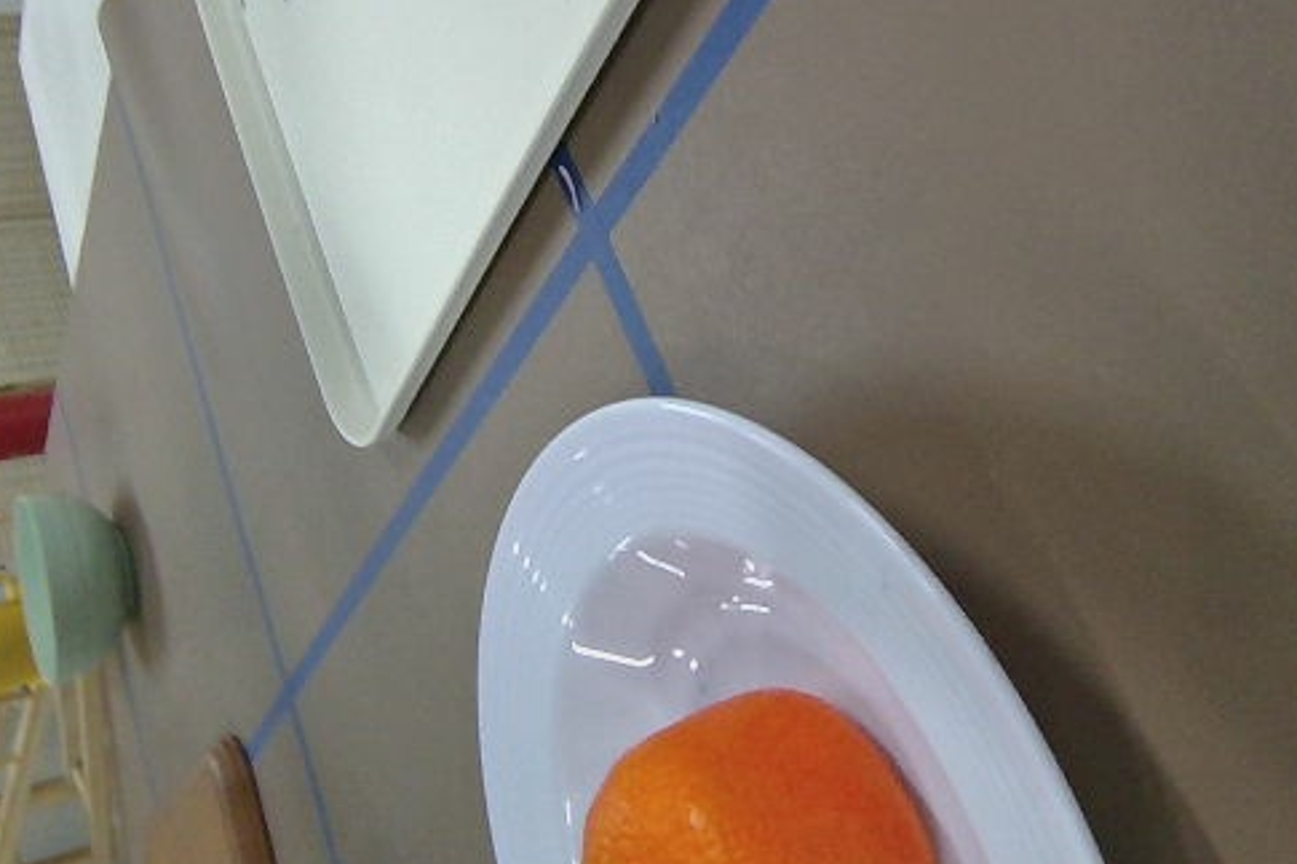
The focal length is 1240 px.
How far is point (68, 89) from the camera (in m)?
1.377
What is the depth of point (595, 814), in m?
0.250
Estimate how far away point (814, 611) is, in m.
0.259
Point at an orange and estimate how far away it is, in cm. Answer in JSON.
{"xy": [760, 806], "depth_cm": 23.0}
